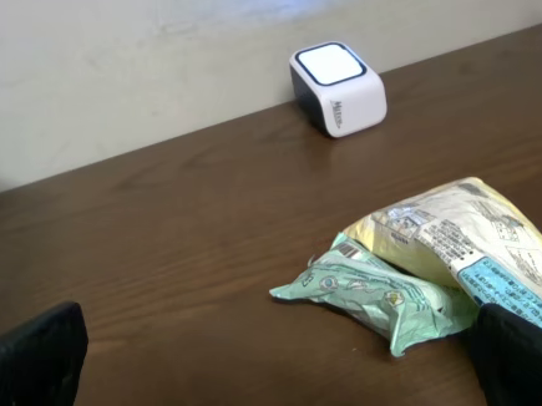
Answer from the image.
Question: In a straight line, how far is the teal plastic packet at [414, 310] from the fingertips? Round it.
Answer: I'd put it at 18 centimetres.

Question: Quick one: lateral offset from the jaws to the white barcode scanner? Round it.
Answer: Maybe 8 centimetres right.

Question: What's the along-axis gap between the gripper tips and the white barcode scanner? Round it.
Answer: Approx. 41 centimetres.

